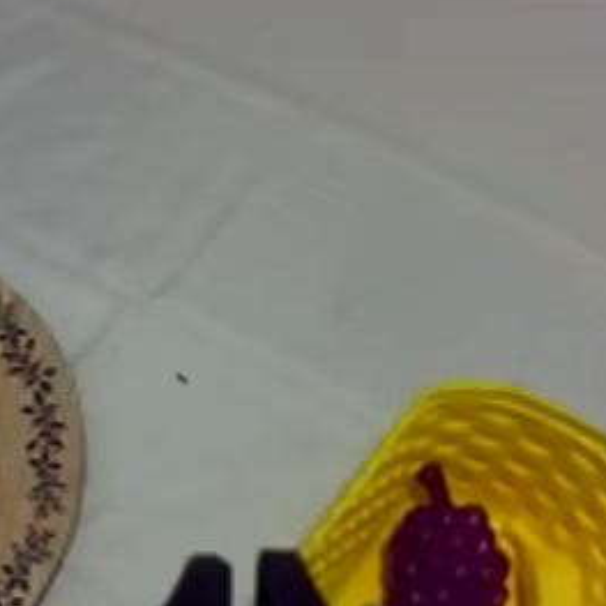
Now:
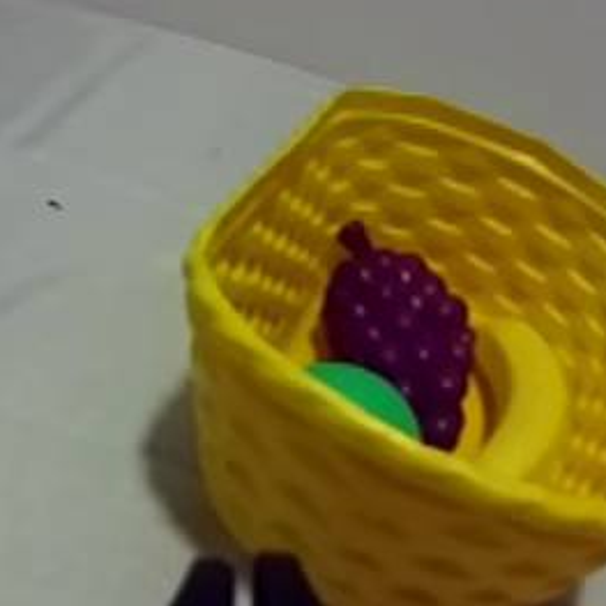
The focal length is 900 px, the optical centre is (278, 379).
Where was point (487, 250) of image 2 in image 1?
[550, 491]
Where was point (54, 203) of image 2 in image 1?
[182, 377]
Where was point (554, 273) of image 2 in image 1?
[603, 526]
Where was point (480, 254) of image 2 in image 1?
[545, 492]
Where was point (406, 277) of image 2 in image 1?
[458, 541]
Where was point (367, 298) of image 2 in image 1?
[420, 558]
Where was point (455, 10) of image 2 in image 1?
[604, 146]
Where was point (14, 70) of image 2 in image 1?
[160, 176]
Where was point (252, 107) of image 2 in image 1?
[388, 231]
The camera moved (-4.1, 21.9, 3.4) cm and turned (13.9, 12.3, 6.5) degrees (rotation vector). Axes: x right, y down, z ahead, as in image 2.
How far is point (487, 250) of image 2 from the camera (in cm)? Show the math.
In image 1: (550, 491)
Lens distortion: too large to triangulate
Depth: about 41.3 cm
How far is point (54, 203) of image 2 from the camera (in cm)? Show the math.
In image 1: (182, 377)
Lens distortion: too large to triangulate
Depth: about 44.0 cm
